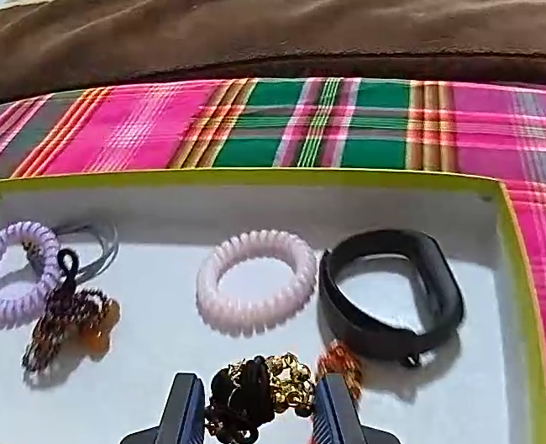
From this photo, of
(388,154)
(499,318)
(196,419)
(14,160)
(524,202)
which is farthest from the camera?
(14,160)

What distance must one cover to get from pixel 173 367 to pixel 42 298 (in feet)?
0.263

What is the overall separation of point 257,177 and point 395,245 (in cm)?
7.2

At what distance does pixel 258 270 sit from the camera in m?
0.235

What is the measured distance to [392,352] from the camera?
182 millimetres

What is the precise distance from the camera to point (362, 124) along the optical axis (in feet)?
1.055

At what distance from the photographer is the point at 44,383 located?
0.659 feet

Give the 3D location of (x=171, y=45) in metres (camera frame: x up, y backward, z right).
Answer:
(0.248, -0.685, -0.139)

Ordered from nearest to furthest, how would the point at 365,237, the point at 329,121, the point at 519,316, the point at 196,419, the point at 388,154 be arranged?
the point at 196,419
the point at 519,316
the point at 365,237
the point at 388,154
the point at 329,121

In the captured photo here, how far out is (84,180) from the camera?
0.871 ft

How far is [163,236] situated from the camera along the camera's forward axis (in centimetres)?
26.2

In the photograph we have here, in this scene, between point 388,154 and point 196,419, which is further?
point 388,154

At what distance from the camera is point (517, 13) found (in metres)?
0.616

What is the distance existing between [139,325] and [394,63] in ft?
1.660

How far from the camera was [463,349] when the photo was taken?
0.190m

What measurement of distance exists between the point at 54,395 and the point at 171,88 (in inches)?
10.65

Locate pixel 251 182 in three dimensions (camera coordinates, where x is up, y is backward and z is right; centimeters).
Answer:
(1.9, -24.7, -1.0)

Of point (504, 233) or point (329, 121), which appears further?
point (329, 121)

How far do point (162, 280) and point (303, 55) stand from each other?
1.549 ft

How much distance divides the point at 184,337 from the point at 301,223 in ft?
0.256

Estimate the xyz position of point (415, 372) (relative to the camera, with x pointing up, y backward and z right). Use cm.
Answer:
(-5.6, -18.5, 5.4)

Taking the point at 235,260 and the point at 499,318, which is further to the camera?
the point at 235,260

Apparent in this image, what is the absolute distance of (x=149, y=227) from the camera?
0.870 ft
